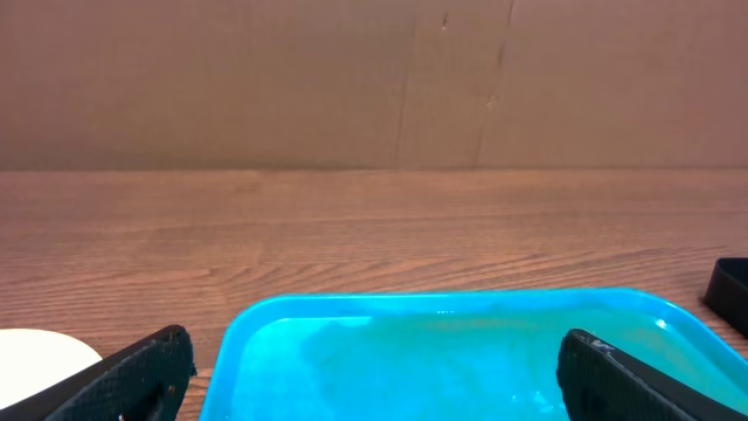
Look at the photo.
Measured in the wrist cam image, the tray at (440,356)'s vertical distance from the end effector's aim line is 17 centimetres down.
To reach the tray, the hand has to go right.
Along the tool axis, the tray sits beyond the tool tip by 15 centimetres.
